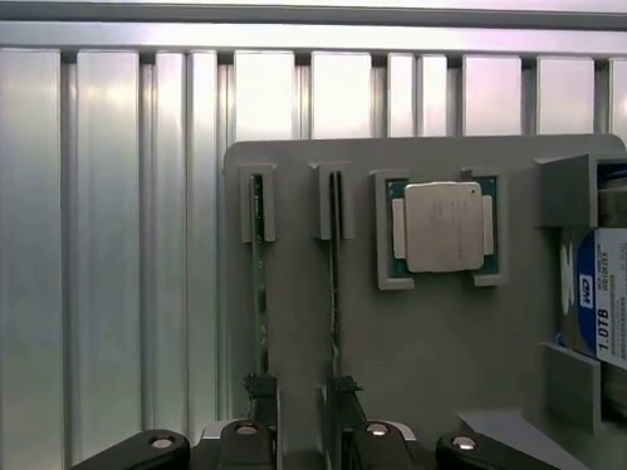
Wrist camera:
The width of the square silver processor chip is thirty-nine millimetres.
